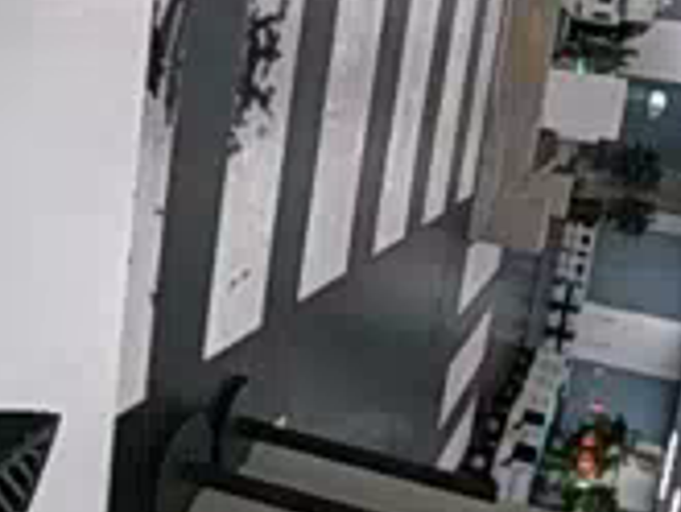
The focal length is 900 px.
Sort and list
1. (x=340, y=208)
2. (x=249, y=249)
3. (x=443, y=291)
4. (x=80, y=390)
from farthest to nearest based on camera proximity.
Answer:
(x=443, y=291) → (x=340, y=208) → (x=249, y=249) → (x=80, y=390)

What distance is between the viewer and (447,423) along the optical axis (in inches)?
301.96

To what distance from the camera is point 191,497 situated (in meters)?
2.779

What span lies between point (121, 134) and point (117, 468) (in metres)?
1.881

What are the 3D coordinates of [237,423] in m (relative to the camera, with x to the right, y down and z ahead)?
(-0.330, 0.537, 2.986)

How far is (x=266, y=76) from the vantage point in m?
2.674

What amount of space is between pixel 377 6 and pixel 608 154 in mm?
11487

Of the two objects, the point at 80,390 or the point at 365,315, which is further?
the point at 365,315

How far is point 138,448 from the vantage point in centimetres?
244.3

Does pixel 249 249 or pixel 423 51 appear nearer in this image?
pixel 249 249

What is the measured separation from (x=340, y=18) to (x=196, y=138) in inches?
41.13

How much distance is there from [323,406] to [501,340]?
256.81 inches

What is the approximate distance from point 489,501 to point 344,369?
1418 millimetres

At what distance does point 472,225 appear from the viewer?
6.724 metres

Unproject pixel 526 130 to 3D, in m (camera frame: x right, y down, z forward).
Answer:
(1.521, -1.034, 7.197)

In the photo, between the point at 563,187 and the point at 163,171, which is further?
the point at 563,187

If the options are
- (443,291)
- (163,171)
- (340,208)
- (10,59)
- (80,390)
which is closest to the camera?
(10,59)

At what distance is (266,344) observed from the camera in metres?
3.170

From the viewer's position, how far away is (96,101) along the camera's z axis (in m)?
0.606

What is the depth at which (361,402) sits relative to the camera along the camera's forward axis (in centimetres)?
460.8

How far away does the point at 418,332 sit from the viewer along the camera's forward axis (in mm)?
5698

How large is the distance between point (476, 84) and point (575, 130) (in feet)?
10.659

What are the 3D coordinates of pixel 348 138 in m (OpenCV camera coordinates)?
(0.037, -0.474, 3.557)
